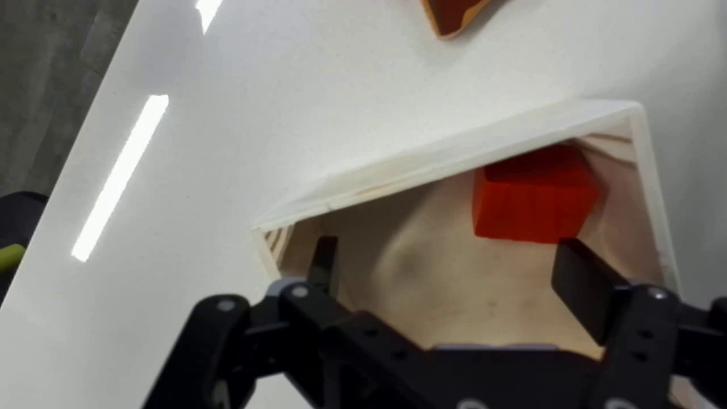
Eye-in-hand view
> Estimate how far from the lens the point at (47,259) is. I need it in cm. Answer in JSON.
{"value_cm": 25.0}
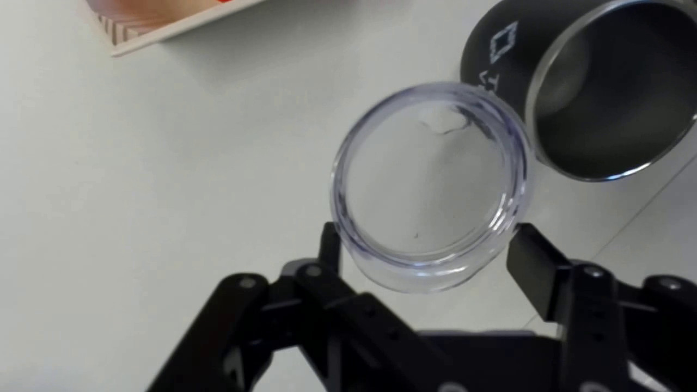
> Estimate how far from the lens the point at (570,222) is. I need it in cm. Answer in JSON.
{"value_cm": 34.2}
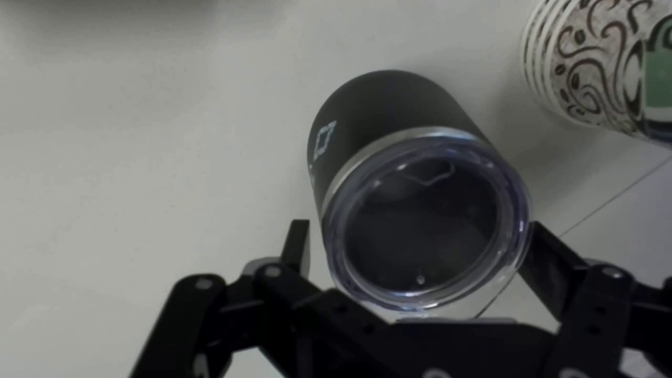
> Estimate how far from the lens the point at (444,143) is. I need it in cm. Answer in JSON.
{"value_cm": 13.8}
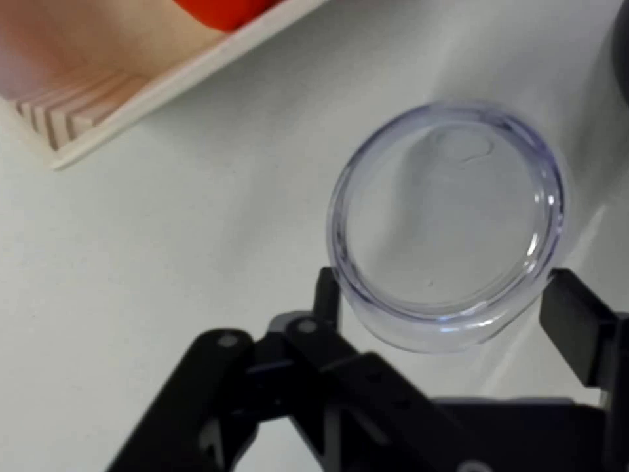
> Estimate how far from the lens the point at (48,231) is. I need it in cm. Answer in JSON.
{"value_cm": 20.6}
